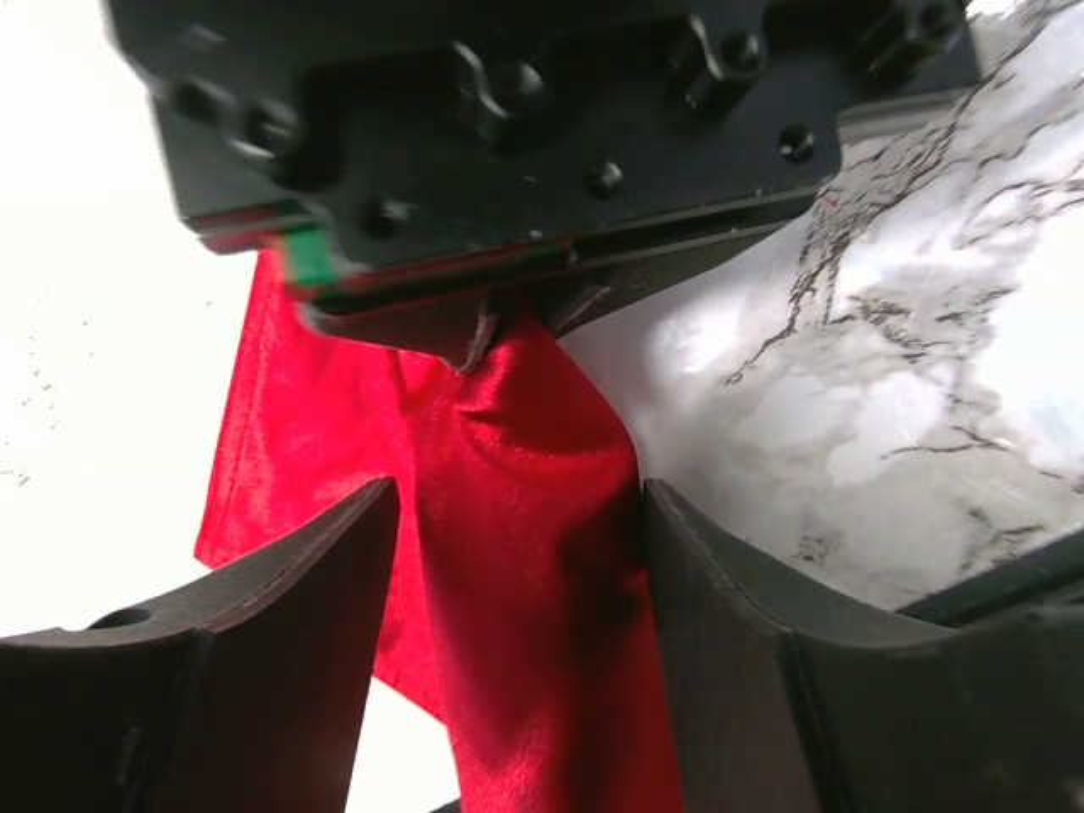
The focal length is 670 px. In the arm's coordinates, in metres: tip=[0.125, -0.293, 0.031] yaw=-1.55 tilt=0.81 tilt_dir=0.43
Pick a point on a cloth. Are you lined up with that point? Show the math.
Cloth: pixel (517, 634)
Where the gripper would land if lowered straight down: (517, 498)
Gap right in the image ≈ 0.005 m
Gap up in the image ≈ -0.025 m
Image right, in the arm's axes = (cos(yaw), sin(yaw)) = (cos(-1.55), sin(-1.55)) = (0.021, -1.000)
Image up, in the arm's axes = (-sin(yaw), cos(yaw)) = (1.000, 0.021)
Move = gap right × image right + gap up × image up = 0.005 × (0.021, -1.000) + (-0.025) × (1.000, 0.021) = (-0.025, -0.006) m
New position = tip + move = (0.125, -0.293) + (-0.025, -0.006) = (0.100, -0.299) m
Length of the move = √((-0.025)² + (-0.006)²) = 0.026 m
Lined up (within 0.02 m)? 0.026 ≥ 0.02, so no
